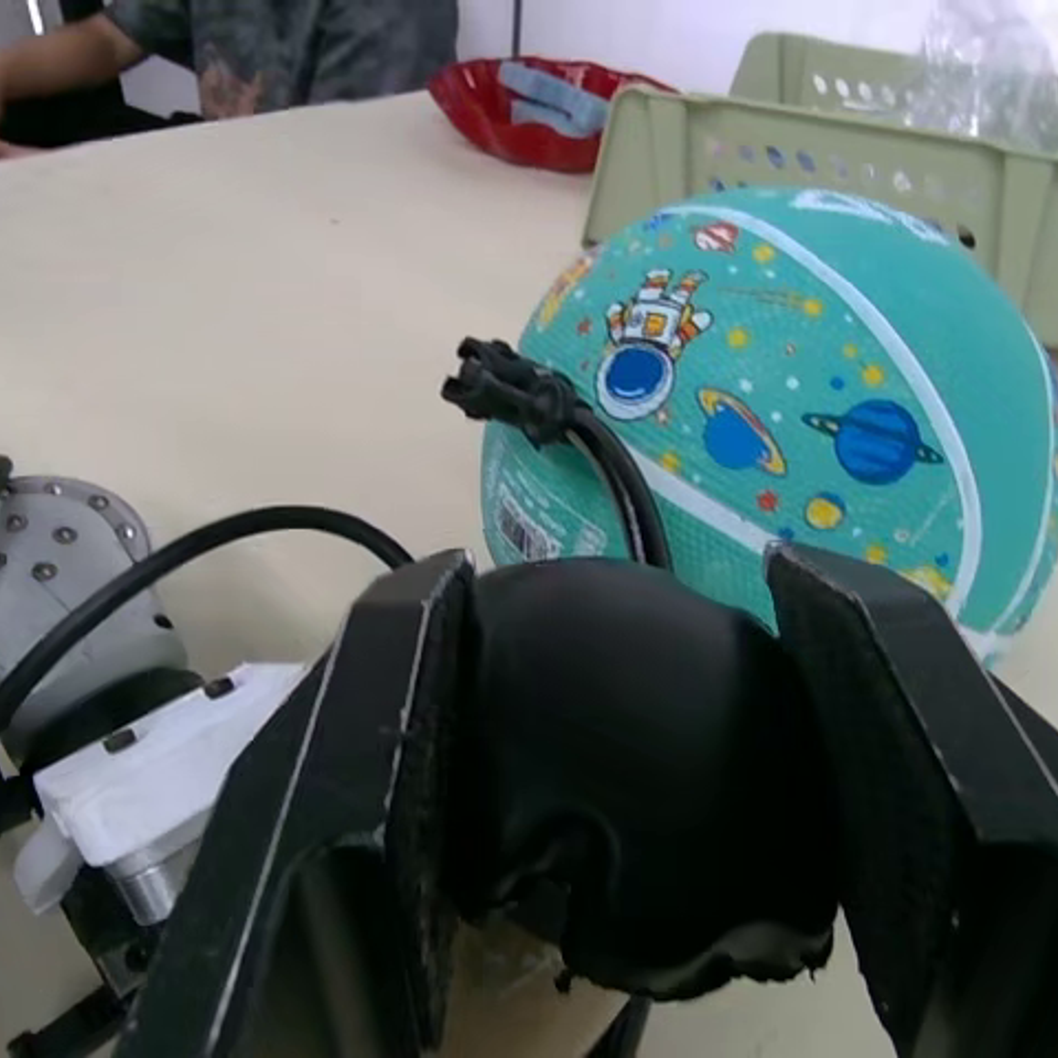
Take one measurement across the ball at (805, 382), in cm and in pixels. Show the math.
True size ≈ 15.0 cm
Opposite edges: (680, 205), (996, 654)
Size in the image = √((996 − 680)² + (654 − 205)²) = 549 px
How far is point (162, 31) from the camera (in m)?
1.23
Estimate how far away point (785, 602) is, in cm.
8.7
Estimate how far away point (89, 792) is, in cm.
16.3
